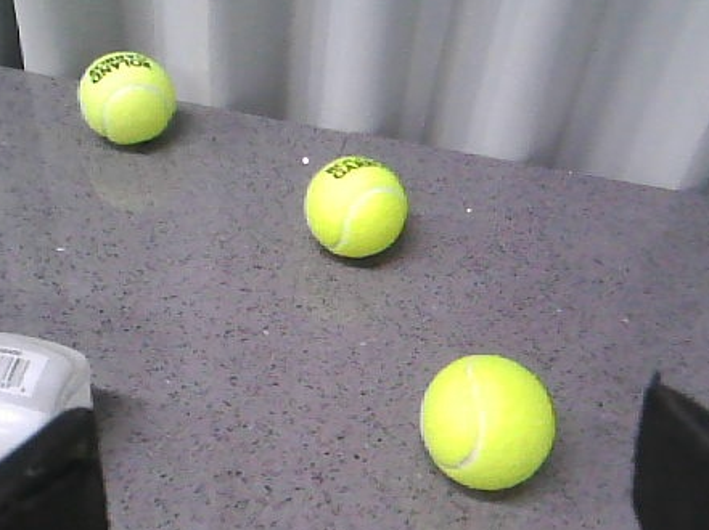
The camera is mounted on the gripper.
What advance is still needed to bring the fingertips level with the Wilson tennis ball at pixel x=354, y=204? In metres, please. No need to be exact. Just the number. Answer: 0.38
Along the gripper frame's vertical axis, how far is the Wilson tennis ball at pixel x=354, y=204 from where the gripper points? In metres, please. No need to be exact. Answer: down: 0.09
